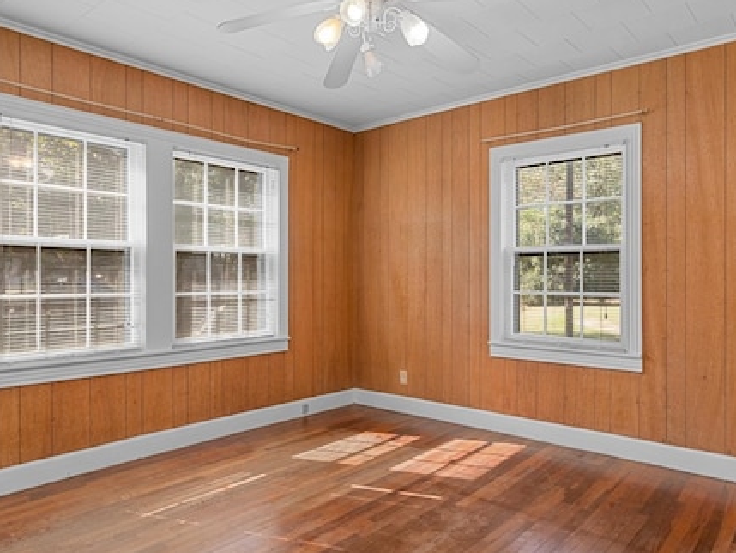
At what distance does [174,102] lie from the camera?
13.6 feet

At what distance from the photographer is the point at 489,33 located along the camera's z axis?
3334 millimetres

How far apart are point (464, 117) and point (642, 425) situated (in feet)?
9.43

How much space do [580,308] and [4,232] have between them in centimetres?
395

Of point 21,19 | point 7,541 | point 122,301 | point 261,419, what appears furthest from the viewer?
point 261,419

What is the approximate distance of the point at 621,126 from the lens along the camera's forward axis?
12.4 ft

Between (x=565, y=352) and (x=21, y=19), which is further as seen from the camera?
(x=565, y=352)

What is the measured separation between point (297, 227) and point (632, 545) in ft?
11.9

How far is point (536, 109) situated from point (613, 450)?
268 centimetres

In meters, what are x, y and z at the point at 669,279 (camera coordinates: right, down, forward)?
(2.08, 0.02, 3.57)

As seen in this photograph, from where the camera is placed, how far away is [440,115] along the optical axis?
16.0ft

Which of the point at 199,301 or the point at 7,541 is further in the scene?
the point at 199,301

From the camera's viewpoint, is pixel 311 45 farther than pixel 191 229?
No

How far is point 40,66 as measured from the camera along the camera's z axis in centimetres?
349

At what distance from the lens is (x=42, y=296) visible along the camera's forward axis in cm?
354

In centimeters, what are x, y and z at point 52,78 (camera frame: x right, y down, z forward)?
(-202, -127, 354)

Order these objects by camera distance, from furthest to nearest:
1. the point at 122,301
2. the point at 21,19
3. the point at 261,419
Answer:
1. the point at 261,419
2. the point at 122,301
3. the point at 21,19

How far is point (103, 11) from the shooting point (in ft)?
10.4

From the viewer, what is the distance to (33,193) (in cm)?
350

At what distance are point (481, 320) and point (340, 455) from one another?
65.2 inches

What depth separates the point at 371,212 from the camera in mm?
5461

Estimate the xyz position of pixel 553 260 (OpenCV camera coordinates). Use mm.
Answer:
(1492, -130, 4226)

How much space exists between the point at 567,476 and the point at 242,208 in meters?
3.29
